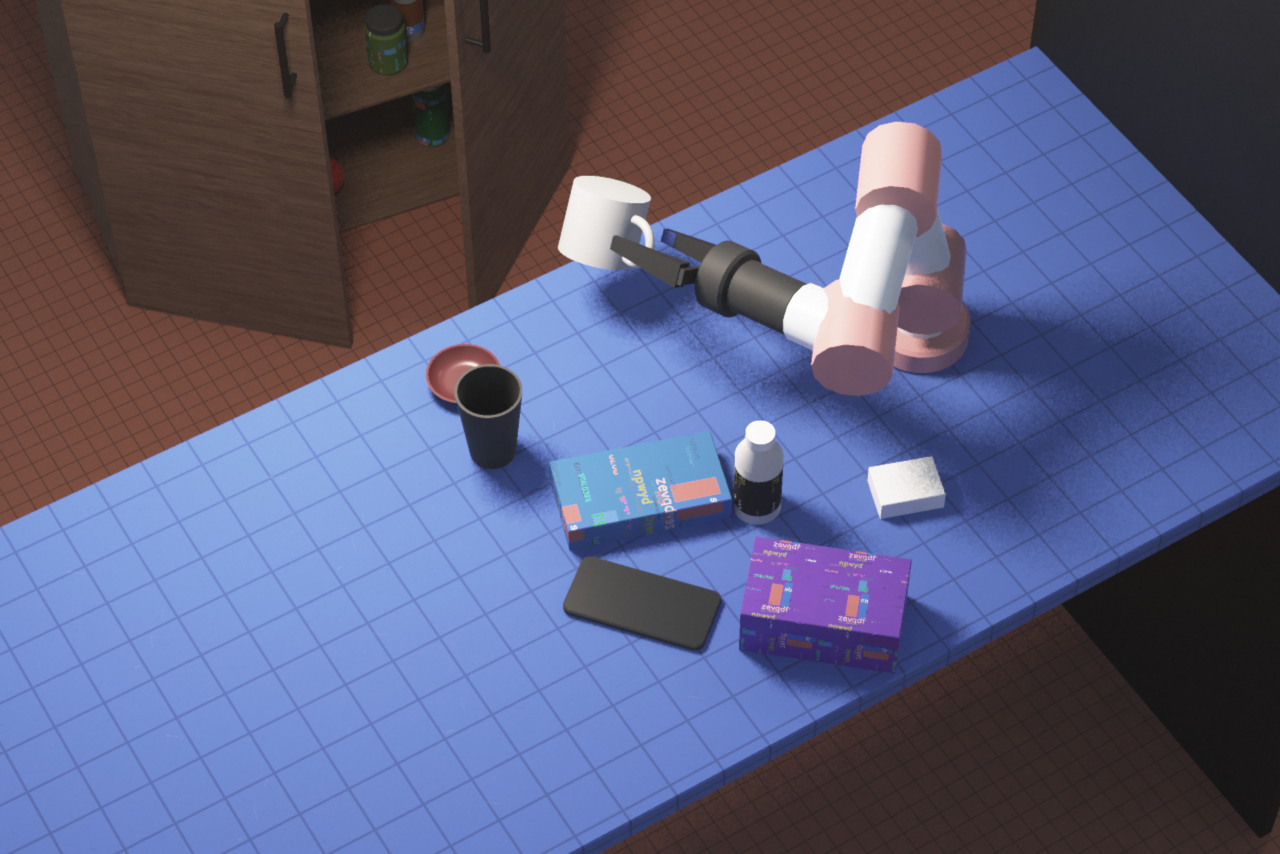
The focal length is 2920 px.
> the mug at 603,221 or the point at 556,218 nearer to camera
Should be the mug at 603,221.
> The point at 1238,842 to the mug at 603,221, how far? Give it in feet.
Somewhere around 4.5ft.
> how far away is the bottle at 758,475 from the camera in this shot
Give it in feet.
I'd estimate 9.9ft.
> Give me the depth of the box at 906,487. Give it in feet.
I'd estimate 10.1ft.
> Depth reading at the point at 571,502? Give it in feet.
Looks like 10.0ft.
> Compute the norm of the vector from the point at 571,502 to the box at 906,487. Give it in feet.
It comes to 1.2ft.
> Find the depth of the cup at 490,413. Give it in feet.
About 10.3ft from the camera.
